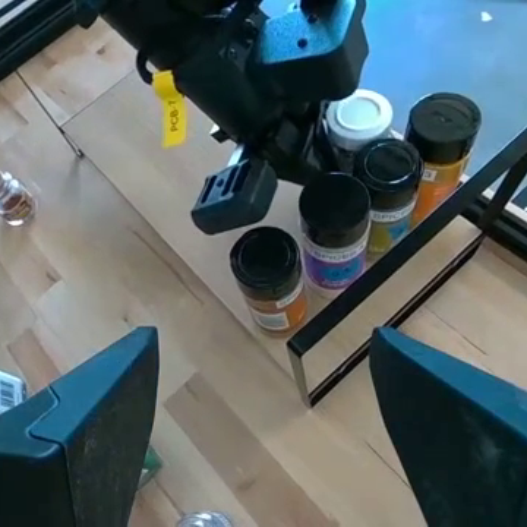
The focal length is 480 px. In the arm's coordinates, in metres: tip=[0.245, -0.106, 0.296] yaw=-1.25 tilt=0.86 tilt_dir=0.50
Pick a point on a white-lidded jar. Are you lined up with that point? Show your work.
White-lidded jar: pixel (360, 113)
Going straight down, the gripper lands at: (316, 464)
Offset right in the picture ≈ 0.055 m
Offset up in the picture ≈ 0.213 m
Picture right, in the arm's axes = (cos(yaw), sin(yaw)) = (cos(-1.25), sin(-1.25)) = (0.315, -0.949)
Picture up, in the arm's axes = (-sin(yaw), cos(yaw)) = (0.949, 0.315)
Move = offset right × picture right + offset up × picture up = 0.055 × (0.315, -0.949) + 0.213 × (0.949, 0.315) = (0.219, 0.015) m
Goal = tip + move = (0.245, -0.106) + (0.219, 0.015) = (0.464, -0.091) m
Length of the move = √(0.219² + 0.015²) = 0.220 m
Lined up (within 0.02 m)? 0.220 ≥ 0.02, so no
